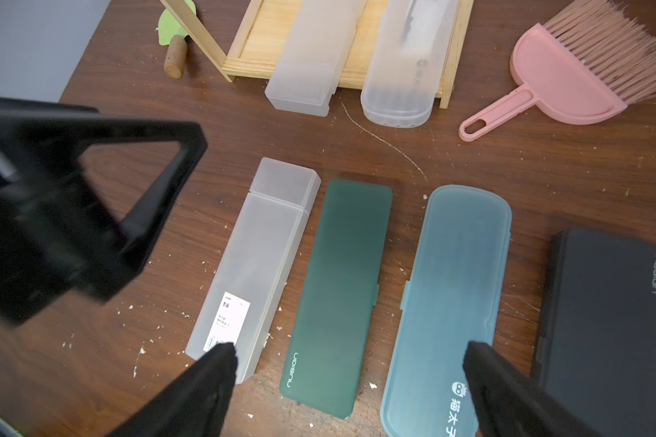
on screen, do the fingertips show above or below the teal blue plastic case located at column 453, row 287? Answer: The fingertips appear below the teal blue plastic case located at column 453, row 287 in the shot.
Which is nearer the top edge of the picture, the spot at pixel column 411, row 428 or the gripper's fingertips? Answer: The gripper's fingertips are nearer the top of the picture than the spot at pixel column 411, row 428.
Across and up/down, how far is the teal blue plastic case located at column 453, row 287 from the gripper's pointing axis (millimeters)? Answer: You'd move 103 mm to the right and 66 mm down.
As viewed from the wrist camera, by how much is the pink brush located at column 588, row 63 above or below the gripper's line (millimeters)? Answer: A correction of 107 mm up.
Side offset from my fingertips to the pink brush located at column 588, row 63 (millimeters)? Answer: 260 mm to the right or so.
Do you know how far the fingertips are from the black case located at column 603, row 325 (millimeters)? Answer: About 225 mm straight-line.
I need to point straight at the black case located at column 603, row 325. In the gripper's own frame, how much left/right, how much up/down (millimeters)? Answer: The sideways and vertical offset from the gripper's axis to the black case located at column 603, row 325 is 202 mm to the right and 66 mm down.
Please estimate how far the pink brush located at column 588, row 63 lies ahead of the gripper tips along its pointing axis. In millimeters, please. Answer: The pink brush located at column 588, row 63 is 239 mm ahead.
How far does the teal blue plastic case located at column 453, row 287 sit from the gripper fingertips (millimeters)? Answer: Distance is 167 mm.
